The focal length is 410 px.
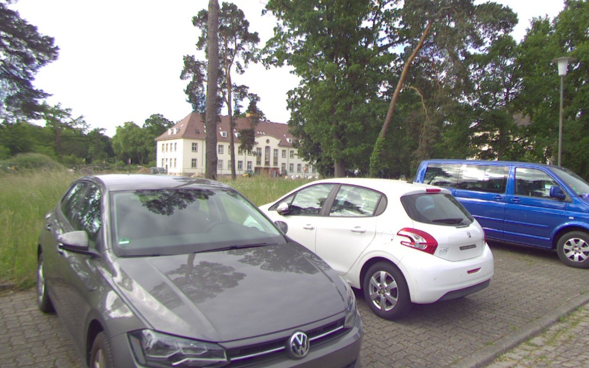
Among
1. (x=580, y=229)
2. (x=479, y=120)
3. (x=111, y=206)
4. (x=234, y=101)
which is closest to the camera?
(x=111, y=206)

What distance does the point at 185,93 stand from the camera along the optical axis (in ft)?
163

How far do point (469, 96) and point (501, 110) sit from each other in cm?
646

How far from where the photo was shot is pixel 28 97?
40619mm

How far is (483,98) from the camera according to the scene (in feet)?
147

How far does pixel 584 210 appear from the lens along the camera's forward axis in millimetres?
7481

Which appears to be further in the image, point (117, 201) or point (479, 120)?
point (479, 120)

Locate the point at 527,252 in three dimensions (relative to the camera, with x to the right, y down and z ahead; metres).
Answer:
(4.92, 1.39, 8.54)

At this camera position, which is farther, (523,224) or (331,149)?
(331,149)

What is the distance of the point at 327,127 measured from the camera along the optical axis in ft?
136

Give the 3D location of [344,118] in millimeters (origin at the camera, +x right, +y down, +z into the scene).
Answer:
(4961, -6198, 40236)

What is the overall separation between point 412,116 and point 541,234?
31.0 meters

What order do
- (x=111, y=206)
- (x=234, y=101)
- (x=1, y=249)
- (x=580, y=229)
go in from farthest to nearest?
(x=234, y=101), (x=580, y=229), (x=1, y=249), (x=111, y=206)

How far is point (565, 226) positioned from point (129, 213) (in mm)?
7594

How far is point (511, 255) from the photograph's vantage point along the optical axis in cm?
826

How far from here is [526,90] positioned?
141 ft

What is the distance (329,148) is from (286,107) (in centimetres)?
2629

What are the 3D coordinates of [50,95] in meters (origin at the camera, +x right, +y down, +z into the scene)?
(-23.65, -8.34, 41.19)

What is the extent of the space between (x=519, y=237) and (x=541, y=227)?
19.3 inches

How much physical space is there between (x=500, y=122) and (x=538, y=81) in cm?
637

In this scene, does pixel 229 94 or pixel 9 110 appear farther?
pixel 229 94

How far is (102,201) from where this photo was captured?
326 cm

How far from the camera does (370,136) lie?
39.8 metres
